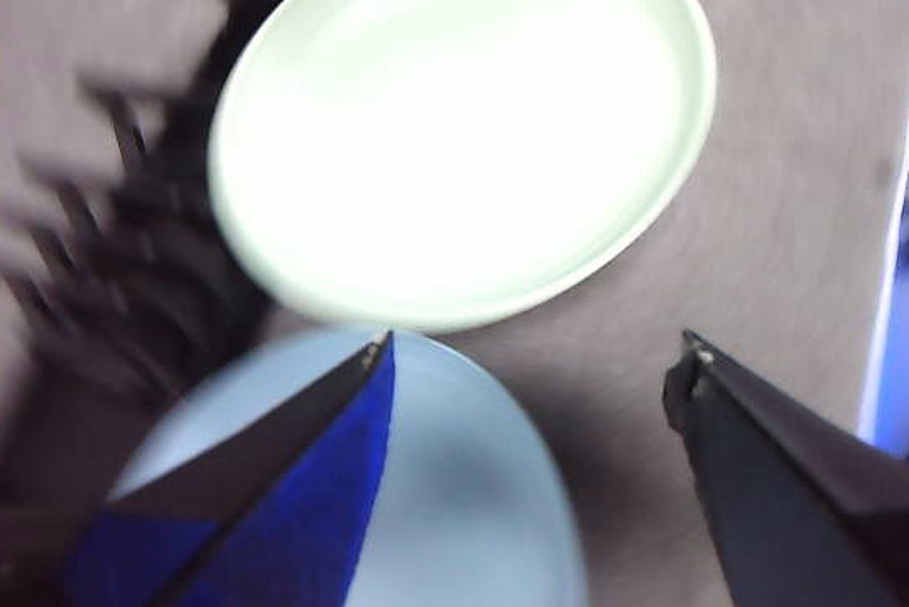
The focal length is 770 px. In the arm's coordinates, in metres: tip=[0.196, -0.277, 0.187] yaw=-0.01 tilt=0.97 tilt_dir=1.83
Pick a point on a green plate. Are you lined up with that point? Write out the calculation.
Green plate: pixel (462, 117)
Going straight down, the gripper lands at: (721, 526)
Offset right in the picture: about -0.083 m
Offset up in the picture: about 0.167 m
Picture right, in the arm's axes = (cos(yaw), sin(yaw)) = (cos(-0.01), sin(-0.01)) = (1.000, -0.010)
Picture up, in the arm's axes = (-sin(yaw), cos(yaw)) = (0.010, 1.000)
Move = offset right * picture right + offset up * picture up = -0.083 * (1.000, -0.010) + 0.167 * (0.010, 1.000) = (-0.081, 0.168) m
Goal = tip + move = (0.196, -0.277) + (-0.081, 0.168) = (0.115, -0.109) m
Length of the move = sqrt((-0.081)^2 + 0.168^2) = 0.187 m
Lined up (within 0.02 m)? 0.187 >= 0.02, so no
